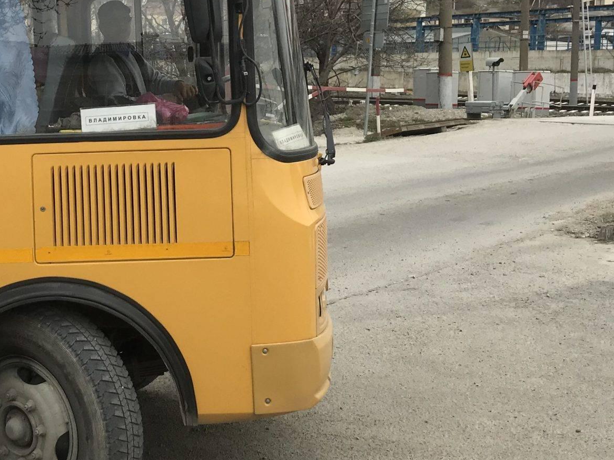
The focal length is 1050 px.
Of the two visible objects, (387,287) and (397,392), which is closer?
(397,392)

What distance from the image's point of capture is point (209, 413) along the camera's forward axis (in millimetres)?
4158

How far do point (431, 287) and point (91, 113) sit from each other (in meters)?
5.20

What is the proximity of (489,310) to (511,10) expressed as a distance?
244ft

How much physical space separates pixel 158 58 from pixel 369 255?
625 cm

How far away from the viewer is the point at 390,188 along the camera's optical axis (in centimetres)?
1478

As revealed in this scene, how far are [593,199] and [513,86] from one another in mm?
18002

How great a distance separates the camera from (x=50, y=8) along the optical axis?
12.8 feet

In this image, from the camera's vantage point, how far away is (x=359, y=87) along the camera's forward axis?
43007 millimetres

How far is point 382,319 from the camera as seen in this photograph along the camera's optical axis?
7.73 metres

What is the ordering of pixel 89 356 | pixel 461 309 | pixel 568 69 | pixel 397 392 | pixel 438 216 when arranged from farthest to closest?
pixel 568 69 → pixel 438 216 → pixel 461 309 → pixel 397 392 → pixel 89 356

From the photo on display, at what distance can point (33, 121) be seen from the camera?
12.9 ft

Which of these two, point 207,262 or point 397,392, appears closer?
point 207,262

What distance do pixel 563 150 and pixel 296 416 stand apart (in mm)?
14413

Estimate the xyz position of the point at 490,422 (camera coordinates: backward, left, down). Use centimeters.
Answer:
(-568, -93, 98)

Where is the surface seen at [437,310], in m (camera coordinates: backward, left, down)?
(-8.05, -0.95, 0.59)

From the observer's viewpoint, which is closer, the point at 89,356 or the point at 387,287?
the point at 89,356

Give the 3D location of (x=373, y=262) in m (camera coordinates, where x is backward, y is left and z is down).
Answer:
(-9.73, -0.59, 0.29)

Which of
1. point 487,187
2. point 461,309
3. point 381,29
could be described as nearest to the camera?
point 461,309

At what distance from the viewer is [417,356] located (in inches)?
269

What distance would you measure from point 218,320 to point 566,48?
70288 mm

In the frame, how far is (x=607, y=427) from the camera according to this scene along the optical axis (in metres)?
5.67

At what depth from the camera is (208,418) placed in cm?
417
